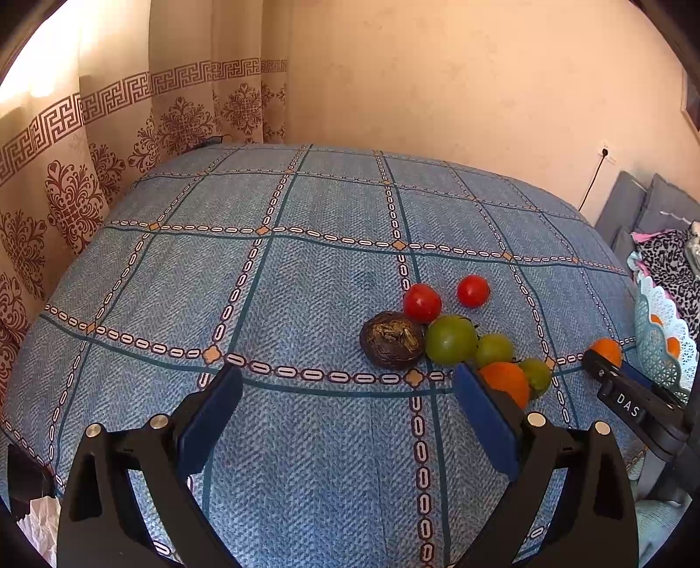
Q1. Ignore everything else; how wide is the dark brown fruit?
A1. Approx. 4.0 centimeters.

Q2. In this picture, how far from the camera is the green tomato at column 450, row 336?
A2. Approx. 15.1 centimeters.

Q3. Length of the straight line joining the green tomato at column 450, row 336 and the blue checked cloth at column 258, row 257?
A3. Approx. 15.5 centimeters.

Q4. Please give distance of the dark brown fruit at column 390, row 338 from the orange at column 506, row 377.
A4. Approx. 7.4 centimeters.

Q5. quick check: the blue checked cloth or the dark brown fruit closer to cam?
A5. The dark brown fruit.

